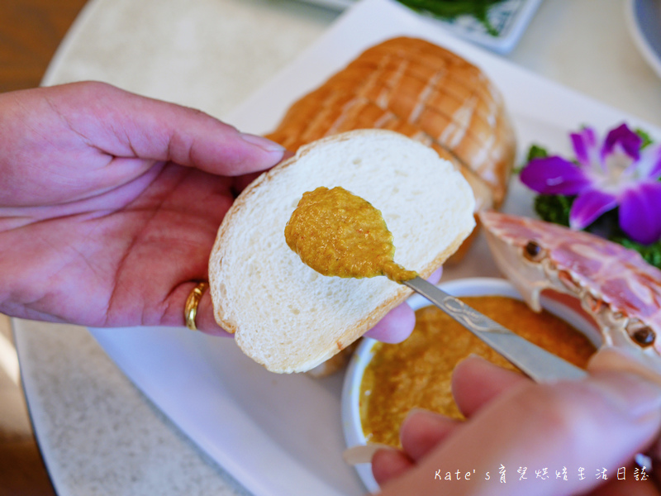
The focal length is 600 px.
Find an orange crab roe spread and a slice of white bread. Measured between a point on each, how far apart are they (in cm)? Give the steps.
Orange crab roe spread: at (440, 357), depth ≈ 22.3 cm
Slice of white bread: at (306, 296), depth ≈ 19.2 cm
Gap in the image plane ≈ 5.5 cm
Depth gap = 22.3 − 19.2 = 3.1 cm
Straight-line distance = √(gap in the image plane² + depth gap²) = √(5.5² + 3.1²) = 6.3 cm
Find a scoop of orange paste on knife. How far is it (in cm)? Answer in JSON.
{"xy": [342, 236], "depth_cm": 17.3}
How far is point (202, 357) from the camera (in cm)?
24.3
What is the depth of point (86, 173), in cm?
21.3
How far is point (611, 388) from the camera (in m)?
0.123
